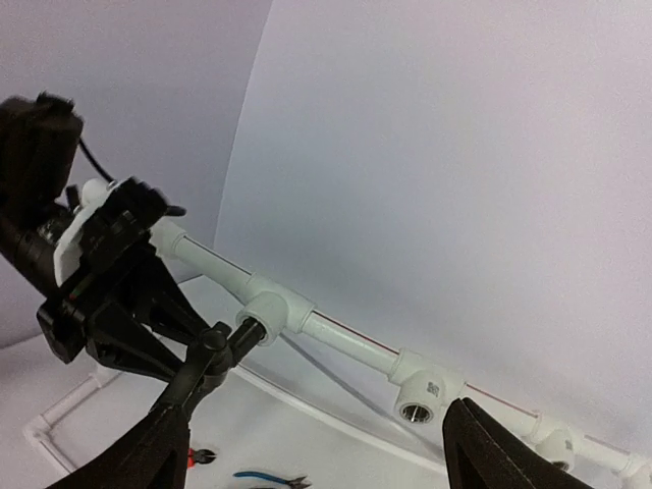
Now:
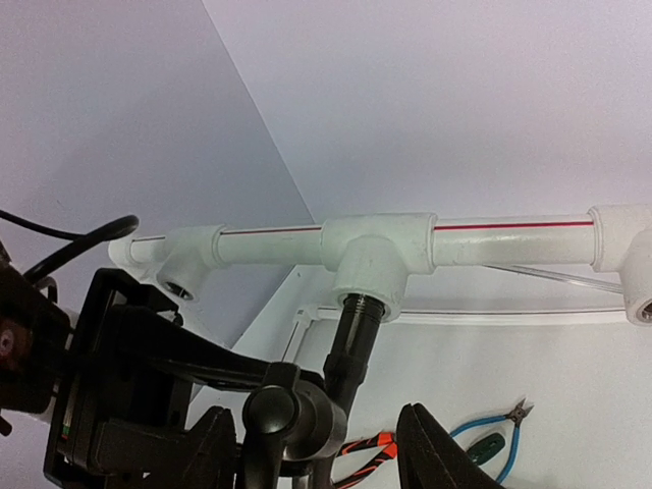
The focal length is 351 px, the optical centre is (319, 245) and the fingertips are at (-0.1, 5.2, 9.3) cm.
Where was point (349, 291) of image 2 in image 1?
[252, 316]
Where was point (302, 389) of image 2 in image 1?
[226, 342]
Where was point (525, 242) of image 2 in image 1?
[358, 346]
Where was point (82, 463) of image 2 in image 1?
[80, 316]
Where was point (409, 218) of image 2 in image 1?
[302, 298]
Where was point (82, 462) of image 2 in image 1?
[81, 316]
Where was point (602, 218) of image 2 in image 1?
[404, 354]
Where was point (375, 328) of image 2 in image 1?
[256, 342]
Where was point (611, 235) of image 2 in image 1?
[404, 364]
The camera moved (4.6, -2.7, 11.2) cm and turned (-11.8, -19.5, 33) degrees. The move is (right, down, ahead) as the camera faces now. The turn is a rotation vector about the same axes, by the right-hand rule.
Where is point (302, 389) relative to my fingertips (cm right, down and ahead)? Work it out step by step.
Same point in image 1: (226, 342)
Lens distortion: small
With the camera's turn undone = (226, 342) rotated by (11.8, 19.5, -33) degrees = (387, 270)
Disparity in y = 270 - 389 = -119 px
Pixels from centre = 270 - 245 = 25 px
Depth = (focal length · move down - pixels from centre · move ahead) / disparity = (351 · (-2.7) - 25 · 11.2) / (-119) = (-947.7 - 280) / (-119) = -1227.7 / (-119) = 10.3 cm
Right of the camera ≈ -0.5 cm
Down from the camera ≈ 4.5 cm
Offset = (right, down, depth) - fingertips = (-0.5, 4.5, 10.3) - (-0.1, 5.2, 9.3) = (-0.4, -0.7, 1.0) cm
Between the fingers? maybe
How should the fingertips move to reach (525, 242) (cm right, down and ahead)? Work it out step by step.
Same point in image 1: (358, 346)
Lens distortion: too large to triangulate
Estimated depth ≈ 15.0 cm
Right of the camera ≈ 10.0 cm
Down from the camera ≈ -0.1 cm
Offset = (right, down, depth) - fingertips = (10.0, -0.1, 15.0) - (-0.1, 5.2, 9.3) = (10.1, -5.3, 5.7) cm
Between the fingers? no
